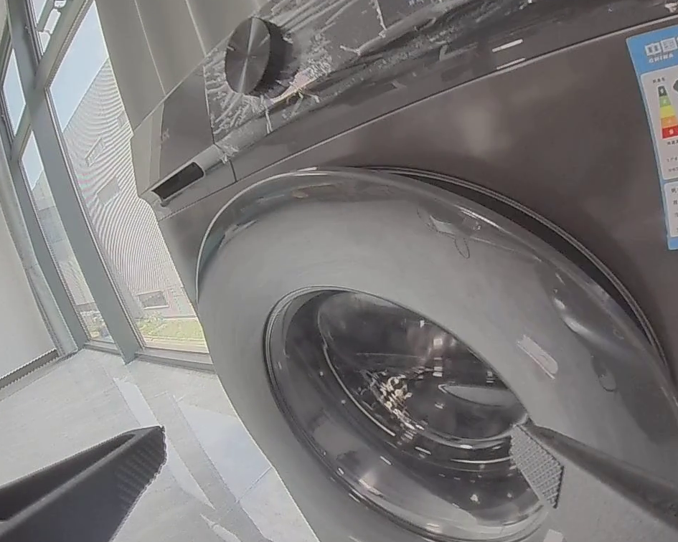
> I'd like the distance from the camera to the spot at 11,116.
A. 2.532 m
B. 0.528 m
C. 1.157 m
A
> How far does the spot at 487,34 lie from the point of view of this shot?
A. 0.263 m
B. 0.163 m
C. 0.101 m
B
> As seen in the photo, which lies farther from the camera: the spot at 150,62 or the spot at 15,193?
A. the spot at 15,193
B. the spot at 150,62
A
